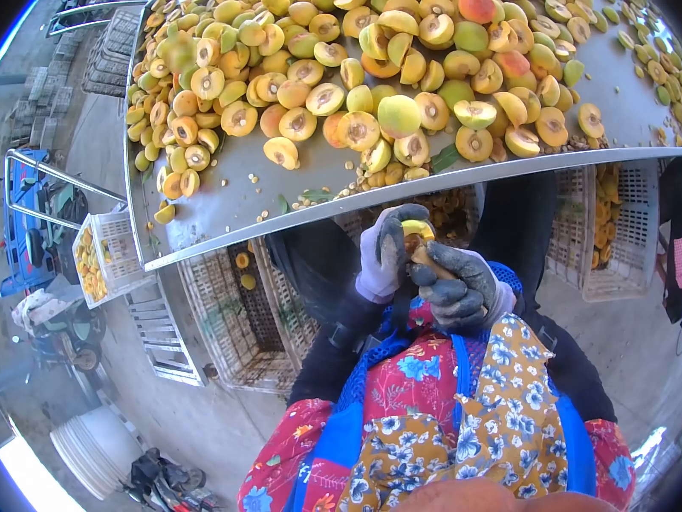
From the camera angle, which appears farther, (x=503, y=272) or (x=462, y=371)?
(x=503, y=272)

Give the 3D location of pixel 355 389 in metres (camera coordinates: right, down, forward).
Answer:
(0.015, 0.140, 0.250)

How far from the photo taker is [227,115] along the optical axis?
40.8cm

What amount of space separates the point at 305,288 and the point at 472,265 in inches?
13.22

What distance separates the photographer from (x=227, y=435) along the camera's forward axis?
143.2 centimetres

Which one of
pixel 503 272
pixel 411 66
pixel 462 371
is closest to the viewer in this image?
pixel 462 371

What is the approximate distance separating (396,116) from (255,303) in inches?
36.02

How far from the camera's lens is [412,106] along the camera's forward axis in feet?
0.995

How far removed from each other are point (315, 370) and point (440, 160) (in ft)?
1.230

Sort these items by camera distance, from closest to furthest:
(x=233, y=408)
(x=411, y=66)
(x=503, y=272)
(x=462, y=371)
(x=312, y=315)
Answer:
1. (x=462, y=371)
2. (x=411, y=66)
3. (x=503, y=272)
4. (x=312, y=315)
5. (x=233, y=408)

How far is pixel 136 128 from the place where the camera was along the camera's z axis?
0.496m

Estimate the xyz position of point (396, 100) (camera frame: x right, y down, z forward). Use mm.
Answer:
(73, -206, 298)

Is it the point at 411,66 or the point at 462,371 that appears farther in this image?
the point at 411,66

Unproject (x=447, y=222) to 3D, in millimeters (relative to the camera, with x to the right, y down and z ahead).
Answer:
(301, -94, 690)

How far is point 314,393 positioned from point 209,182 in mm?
462

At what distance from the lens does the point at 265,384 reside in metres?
0.798

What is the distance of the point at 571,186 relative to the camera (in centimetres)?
47.9

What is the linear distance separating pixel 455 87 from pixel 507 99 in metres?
0.090

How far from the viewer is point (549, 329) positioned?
0.826ft

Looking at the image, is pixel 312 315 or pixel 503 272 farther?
pixel 312 315

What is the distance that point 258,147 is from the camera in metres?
0.451

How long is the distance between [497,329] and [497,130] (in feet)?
0.979

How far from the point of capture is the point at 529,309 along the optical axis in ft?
0.870
